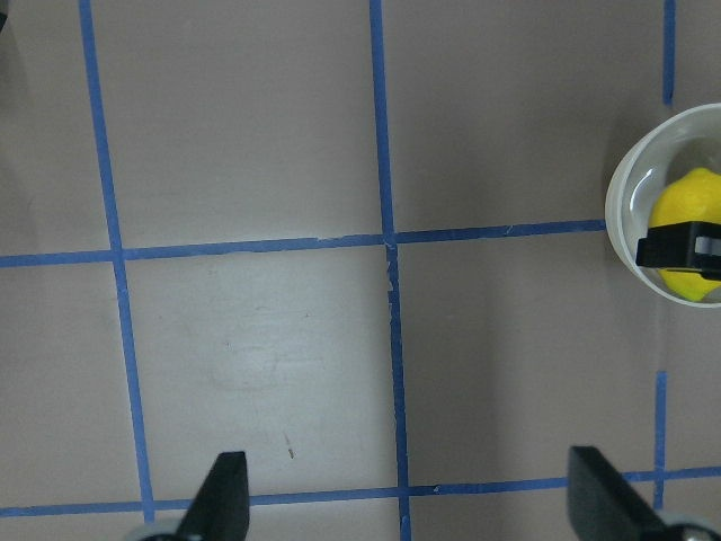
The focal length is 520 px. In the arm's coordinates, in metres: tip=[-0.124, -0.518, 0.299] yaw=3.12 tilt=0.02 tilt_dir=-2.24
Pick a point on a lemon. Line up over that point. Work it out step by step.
Lemon: pixel (690, 200)
Going straight down, the gripper lands at: (376, 303)
Offset right in the picture: about 0.237 m
Offset up in the picture: about 0.083 m
Picture right, in the arm's axes = (cos(yaw), sin(yaw)) = (cos(3.12), sin(3.12)) = (-1.000, 0.022)
Picture up, in the arm's axes = (-sin(yaw), cos(yaw)) = (-0.022, -1.000)
Move = offset right * picture right + offset up * picture up = 0.237 * (-1.000, 0.022) + 0.083 * (-0.022, -1.000) = (-0.239, -0.078) m
New position = tip + move = (-0.124, -0.518) + (-0.239, -0.078) = (-0.363, -0.596) m
Distance to move = sqrt((-0.239)^2 + (-0.078)^2) = 0.251 m
Lined up already (within 0.02 m)? 0.251 >= 0.02, so no
